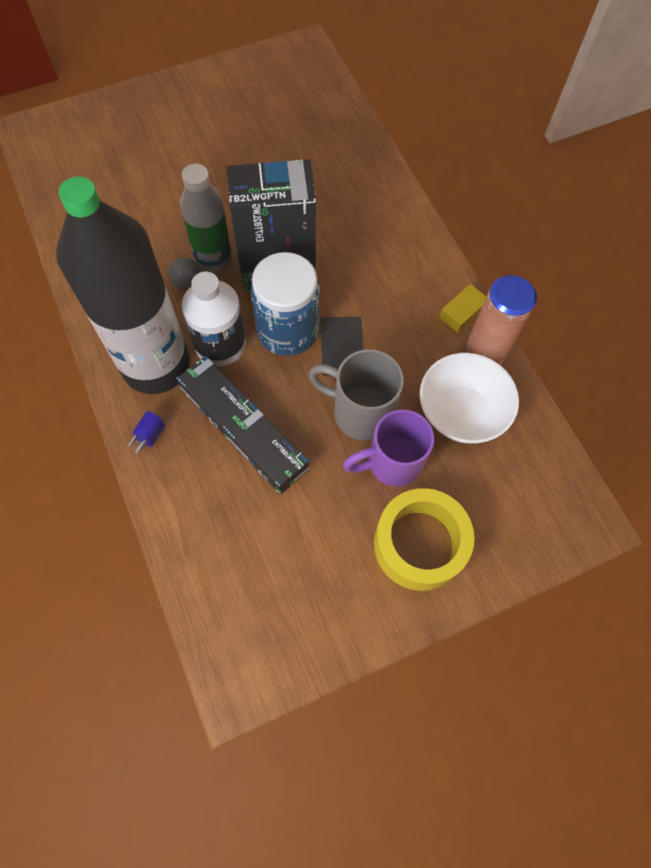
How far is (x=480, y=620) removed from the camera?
0.753 m

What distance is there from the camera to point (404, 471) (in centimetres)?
75.8

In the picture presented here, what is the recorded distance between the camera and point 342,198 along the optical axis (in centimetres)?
96.7

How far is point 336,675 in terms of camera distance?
728mm

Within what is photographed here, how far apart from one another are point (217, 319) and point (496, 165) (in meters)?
1.389

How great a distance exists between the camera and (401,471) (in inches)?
29.84

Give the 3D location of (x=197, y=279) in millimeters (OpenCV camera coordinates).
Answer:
(-141, -172, 753)

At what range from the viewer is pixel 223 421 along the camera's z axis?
796 millimetres

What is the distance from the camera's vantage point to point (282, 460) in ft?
2.557

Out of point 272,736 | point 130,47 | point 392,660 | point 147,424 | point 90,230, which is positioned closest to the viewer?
point 90,230

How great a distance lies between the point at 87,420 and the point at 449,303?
3.266 ft

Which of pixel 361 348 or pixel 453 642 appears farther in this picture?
pixel 453 642

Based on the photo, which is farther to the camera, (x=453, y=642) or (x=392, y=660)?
(x=453, y=642)

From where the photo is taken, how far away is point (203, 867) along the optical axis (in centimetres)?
124.1

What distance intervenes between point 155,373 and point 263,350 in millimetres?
145

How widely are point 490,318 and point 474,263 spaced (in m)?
1.041

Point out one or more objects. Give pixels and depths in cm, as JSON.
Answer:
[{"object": "bowl", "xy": [469, 397], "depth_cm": 84.9}, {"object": "can", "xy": [502, 317], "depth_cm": 75.8}]

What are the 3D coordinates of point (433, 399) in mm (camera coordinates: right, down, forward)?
(134, -43, 841)
